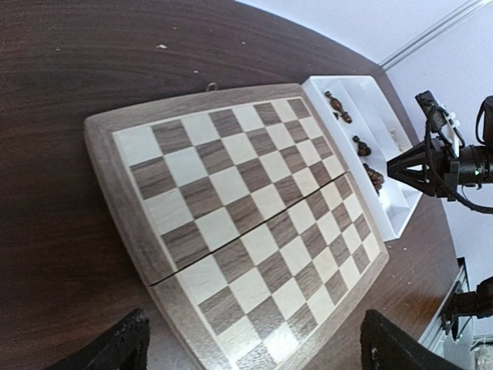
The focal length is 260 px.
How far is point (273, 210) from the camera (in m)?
0.247
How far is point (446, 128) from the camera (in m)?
0.280
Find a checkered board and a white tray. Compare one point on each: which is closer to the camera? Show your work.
Checkered board: pixel (212, 173), depth ~ 22.4 cm
White tray: pixel (375, 123), depth ~ 46.7 cm
Depths: 22.4 < 46.7
Answer: checkered board
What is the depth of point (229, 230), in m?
0.215
